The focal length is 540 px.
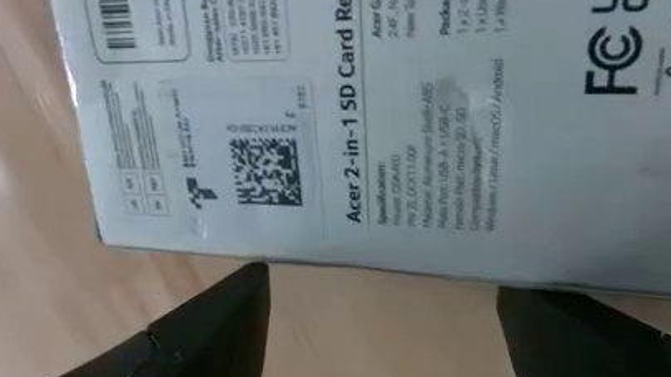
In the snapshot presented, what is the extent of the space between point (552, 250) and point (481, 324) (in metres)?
0.04

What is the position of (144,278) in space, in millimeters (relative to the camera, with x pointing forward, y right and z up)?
(133, -47, -22)

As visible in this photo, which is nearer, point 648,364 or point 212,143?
point 648,364

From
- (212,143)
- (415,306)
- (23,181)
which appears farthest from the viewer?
(23,181)

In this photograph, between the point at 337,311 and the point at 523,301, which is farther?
the point at 337,311

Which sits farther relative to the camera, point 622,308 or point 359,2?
point 622,308

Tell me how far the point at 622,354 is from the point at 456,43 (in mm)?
46

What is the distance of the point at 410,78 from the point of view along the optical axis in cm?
7.5

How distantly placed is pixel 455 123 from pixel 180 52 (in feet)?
0.14

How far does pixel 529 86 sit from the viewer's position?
7.1cm

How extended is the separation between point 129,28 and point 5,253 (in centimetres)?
9.3

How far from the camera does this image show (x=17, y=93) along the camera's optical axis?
0.13 meters

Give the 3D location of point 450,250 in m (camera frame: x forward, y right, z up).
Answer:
(0.083, 0.018, -0.010)

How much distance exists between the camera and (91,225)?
13.2 centimetres

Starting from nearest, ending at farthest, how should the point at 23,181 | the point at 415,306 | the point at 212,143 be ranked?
the point at 212,143
the point at 415,306
the point at 23,181

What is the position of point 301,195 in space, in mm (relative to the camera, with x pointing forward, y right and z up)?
(86, -5, -1)

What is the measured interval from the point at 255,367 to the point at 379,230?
3.3 cm

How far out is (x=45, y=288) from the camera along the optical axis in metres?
0.14

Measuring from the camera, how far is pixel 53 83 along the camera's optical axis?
4.78 inches

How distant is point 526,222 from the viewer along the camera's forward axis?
0.254 ft

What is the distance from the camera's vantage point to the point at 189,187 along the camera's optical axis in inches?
3.56

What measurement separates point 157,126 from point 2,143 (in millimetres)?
68

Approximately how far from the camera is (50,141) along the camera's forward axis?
0.13 meters
